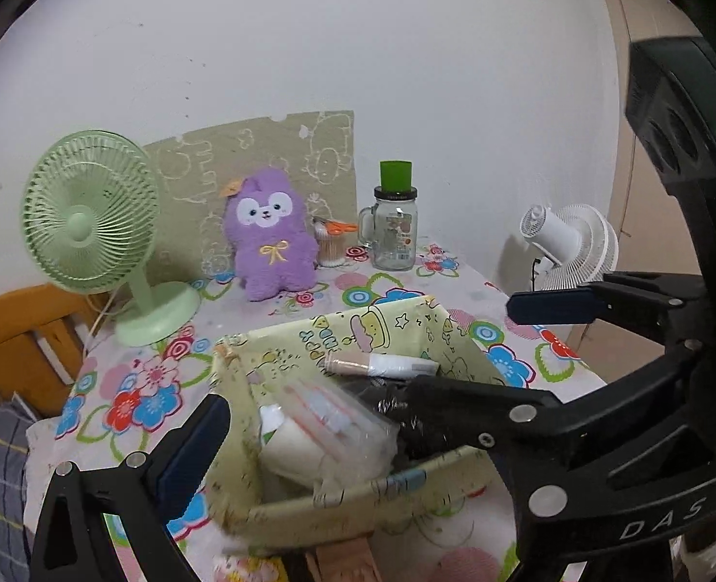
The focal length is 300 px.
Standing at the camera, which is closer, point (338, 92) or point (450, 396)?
point (450, 396)

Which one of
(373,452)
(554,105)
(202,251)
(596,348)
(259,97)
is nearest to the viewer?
(373,452)

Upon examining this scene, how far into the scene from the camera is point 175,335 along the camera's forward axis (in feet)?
1.272

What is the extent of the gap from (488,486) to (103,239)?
474 millimetres

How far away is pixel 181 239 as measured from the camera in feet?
1.620

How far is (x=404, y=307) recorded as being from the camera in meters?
0.262

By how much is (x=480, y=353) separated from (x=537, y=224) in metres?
0.571

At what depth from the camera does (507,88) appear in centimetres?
55.6

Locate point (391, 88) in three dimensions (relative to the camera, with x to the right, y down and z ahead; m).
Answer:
(0.069, -0.404, 0.493)

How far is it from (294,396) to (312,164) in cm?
45.3

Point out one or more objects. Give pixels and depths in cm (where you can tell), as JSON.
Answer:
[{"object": "clear plastic packet", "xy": [334, 419]}, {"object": "green lid", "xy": [396, 176], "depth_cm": 45.0}, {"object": "green desk fan", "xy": [89, 215]}, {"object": "purple plush toy", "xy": [269, 234], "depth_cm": 44.0}, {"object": "pink-and-white roll", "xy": [378, 363], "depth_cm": 24.1}, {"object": "white fan", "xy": [567, 244], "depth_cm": 60.4}]

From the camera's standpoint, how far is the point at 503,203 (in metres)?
0.720

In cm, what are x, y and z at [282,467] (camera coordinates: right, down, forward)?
(-5.1, 11.7, 17.0)

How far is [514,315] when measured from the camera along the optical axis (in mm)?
157

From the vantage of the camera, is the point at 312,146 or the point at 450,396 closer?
the point at 450,396

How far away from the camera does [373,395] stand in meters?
0.203

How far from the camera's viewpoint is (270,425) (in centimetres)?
24.9
